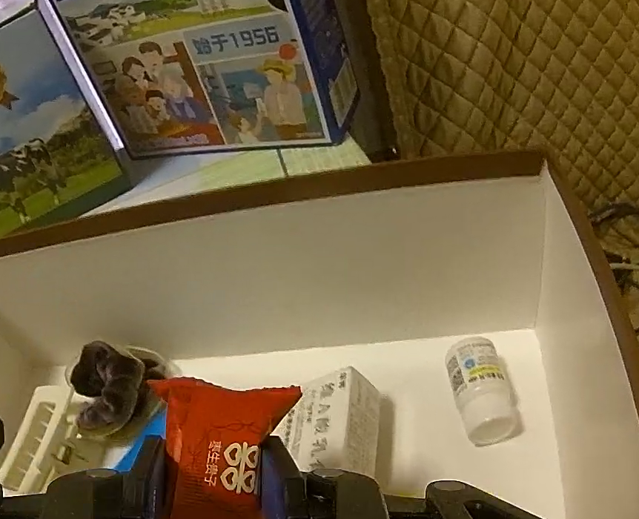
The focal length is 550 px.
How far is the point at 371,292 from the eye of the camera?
28.5 cm

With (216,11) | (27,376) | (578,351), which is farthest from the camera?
(216,11)

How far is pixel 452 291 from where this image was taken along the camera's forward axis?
11.03 inches

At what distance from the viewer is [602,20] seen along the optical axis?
1.859 feet

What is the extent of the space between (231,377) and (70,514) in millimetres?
246

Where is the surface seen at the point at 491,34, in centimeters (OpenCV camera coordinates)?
(18.9, -23.7, 53.6)

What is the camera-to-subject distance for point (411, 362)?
0.978ft

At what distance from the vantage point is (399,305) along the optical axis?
289 millimetres

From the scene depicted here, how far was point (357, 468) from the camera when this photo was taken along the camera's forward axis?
0.753 feet

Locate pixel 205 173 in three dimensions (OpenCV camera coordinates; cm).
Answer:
(-10.1, -7.9, 49.1)

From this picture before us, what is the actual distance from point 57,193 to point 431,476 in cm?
40.3

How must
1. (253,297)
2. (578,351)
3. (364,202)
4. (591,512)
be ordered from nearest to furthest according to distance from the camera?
(591,512) < (578,351) < (364,202) < (253,297)

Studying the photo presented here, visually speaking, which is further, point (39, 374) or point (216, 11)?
point (216, 11)

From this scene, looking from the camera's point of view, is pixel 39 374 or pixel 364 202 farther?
pixel 39 374

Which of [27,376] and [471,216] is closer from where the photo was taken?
[471,216]

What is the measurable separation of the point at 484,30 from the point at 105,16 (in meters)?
0.371

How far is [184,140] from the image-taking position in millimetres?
509

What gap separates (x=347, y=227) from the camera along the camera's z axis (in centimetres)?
25.7

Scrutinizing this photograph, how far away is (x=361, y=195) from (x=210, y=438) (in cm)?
14.3

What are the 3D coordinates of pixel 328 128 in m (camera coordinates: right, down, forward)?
(0.010, -0.111, 0.464)

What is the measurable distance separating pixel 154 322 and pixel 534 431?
21.8cm

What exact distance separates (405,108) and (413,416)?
0.375 metres

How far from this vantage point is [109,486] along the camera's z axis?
0.304 ft
